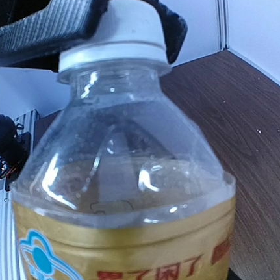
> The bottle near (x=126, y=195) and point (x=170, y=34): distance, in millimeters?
Around 52 millimeters.
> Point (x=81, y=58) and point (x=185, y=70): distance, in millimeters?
Around 649 millimeters.
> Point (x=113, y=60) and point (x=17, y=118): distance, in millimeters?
Around 757 millimeters.
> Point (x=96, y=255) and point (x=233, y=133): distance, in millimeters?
Around 466 millimeters.
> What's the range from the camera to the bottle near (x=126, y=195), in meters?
Around 0.048 meters.
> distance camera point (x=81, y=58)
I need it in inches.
Around 2.4 inches.
